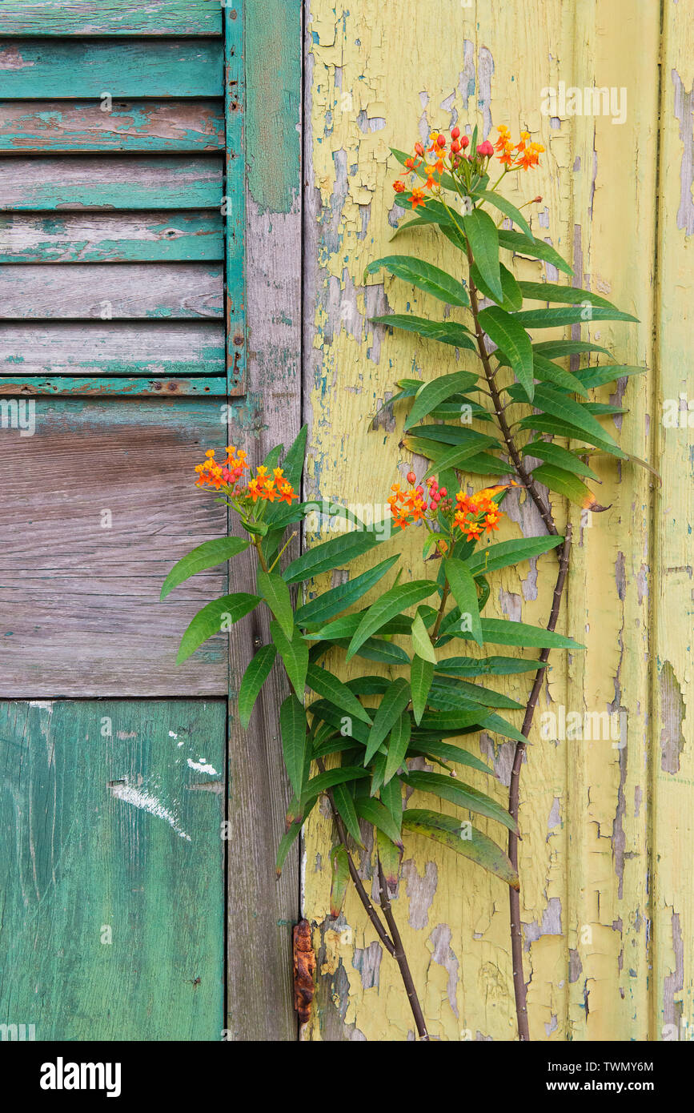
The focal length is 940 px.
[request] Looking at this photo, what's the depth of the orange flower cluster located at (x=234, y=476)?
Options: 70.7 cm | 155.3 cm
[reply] 70.7 cm
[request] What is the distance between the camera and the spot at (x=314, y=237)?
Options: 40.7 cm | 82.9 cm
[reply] 82.9 cm
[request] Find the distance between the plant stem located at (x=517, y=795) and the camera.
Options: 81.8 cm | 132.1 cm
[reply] 81.8 cm
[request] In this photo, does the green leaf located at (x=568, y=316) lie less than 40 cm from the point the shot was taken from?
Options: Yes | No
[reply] No
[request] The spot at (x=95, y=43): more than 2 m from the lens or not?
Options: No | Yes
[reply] No
